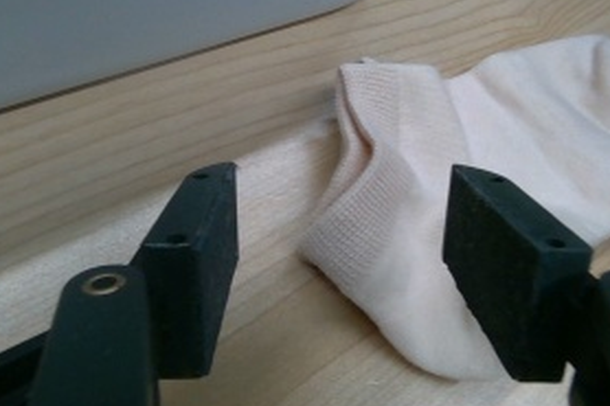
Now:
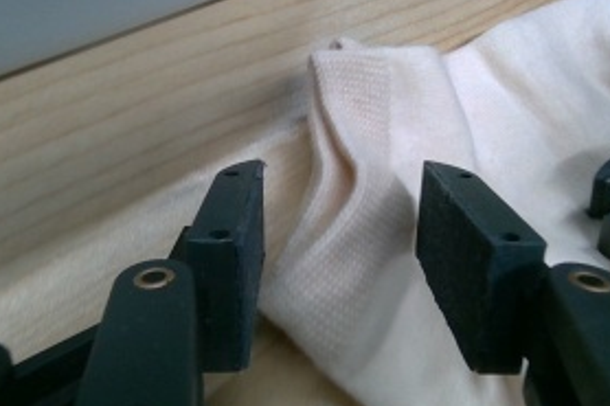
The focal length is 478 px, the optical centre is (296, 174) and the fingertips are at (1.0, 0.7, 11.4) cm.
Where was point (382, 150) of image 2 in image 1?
[394, 139]
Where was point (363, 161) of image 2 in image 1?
[379, 140]
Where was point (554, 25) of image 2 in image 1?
[538, 58]
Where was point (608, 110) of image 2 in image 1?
[588, 125]
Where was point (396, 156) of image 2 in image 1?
[404, 145]
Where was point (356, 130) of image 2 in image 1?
[374, 121]
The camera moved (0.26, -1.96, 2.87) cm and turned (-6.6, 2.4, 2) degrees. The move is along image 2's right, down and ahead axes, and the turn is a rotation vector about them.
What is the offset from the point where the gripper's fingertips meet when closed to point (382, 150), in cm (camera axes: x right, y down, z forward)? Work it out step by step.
In image 1: (394, 139)
Lens distortion: small
With the camera's turn undone = (394, 139) rotated by (6.6, -2.4, -2) degrees = (372, 80)
Shift in y = 80 − 150 = -70 px
Pixels from centre = 80 − 174 = -94 px
Depth = (focal length × move down − pixels from centre × move ahead) / shift = (478 × (-1.96) − (-94) × 2.87) / (-70) = (-936.88 − (-269.78)) / (-70) = -667.1 / (-70) = 9.5 cm
Right of the camera = (x − centre x) × depth / focal length = (382 − 296) × 9.5 / 478 = 1.7 cm
Down from the camera = (y − centre y) × depth / focal length = (150 − 174) × 9.5 / 478 = -0.5 cm
From the fingertips = (right, down, depth) − fingertips = (1.7, -0.5, 9.5) − (1.0, 0.7, 11.4) = (0.7, -1.2, -1.9) cm
Between the fingers? maybe
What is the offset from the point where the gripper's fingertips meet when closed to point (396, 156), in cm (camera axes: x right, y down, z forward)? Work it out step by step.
In image 1: (404, 145)
Lens distortion: small
With the camera's turn undone = (404, 145) rotated by (6.6, -2.4, -2) degrees = (382, 86)
Shift in y = 86 − 156 = -70 px
Pixels from centre = 86 − 174 = -88 px
Depth = (focal length × move down − pixels from centre × move ahead) / shift = (478 × (-1.96) − (-88) × 2.87) / (-70) = (-936.88 − (-252.56)) / (-70) = -684.32 / (-70) = 9.8 cm
Right of the camera = (x − centre x) × depth / focal length = (396 − 296) × 9.8 / 478 = 2.1 cm
Down from the camera = (y − centre y) × depth / focal length = (156 − 174) × 9.8 / 478 = -0.4 cm
From the fingertips = (right, down, depth) − fingertips = (2.1, -0.4, 9.8) − (1.0, 0.7, 11.4) = (1.1, -1.1, -1.6) cm
Between the fingers? maybe
